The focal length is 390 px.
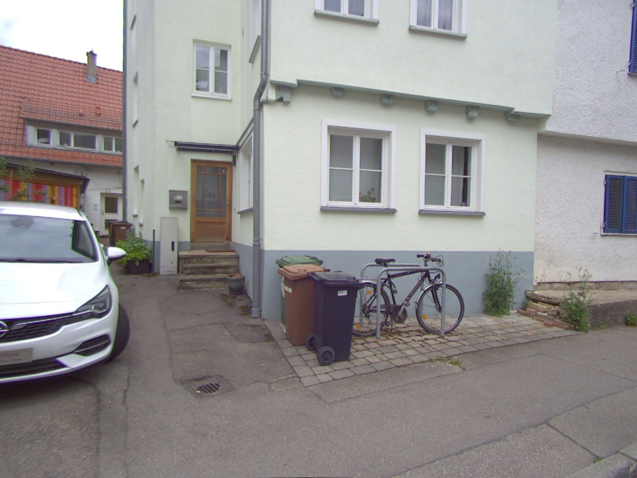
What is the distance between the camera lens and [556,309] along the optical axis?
636 cm

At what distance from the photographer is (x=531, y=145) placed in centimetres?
697

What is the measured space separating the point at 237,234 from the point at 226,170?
1.89m

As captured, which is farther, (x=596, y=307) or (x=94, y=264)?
(x=596, y=307)

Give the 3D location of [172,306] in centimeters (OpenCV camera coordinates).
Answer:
(-223, 98, 592)

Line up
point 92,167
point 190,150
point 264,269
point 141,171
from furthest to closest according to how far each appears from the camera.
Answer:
point 92,167 > point 141,171 > point 190,150 > point 264,269

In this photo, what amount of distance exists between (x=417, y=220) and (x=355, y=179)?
1.18 metres

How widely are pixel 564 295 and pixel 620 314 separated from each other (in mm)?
1473

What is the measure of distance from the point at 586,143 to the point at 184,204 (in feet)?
26.5

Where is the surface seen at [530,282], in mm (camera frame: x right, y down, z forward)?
(3721, 735, 7002)

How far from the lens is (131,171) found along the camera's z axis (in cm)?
1083

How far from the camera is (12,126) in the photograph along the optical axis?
656 inches

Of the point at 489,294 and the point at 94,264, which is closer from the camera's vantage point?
the point at 94,264

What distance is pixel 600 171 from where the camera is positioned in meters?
7.58

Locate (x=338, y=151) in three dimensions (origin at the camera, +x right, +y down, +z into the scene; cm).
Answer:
(32, -139, 647)

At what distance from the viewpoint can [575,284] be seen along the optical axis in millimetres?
6044

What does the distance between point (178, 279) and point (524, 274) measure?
20.2 ft

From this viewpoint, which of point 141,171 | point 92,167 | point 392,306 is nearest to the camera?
point 392,306

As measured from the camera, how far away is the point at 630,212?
25.5 feet

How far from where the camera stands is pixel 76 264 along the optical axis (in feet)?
12.5

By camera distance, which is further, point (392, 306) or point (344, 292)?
point (392, 306)

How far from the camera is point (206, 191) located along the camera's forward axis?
10.5m

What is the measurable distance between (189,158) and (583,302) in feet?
25.9
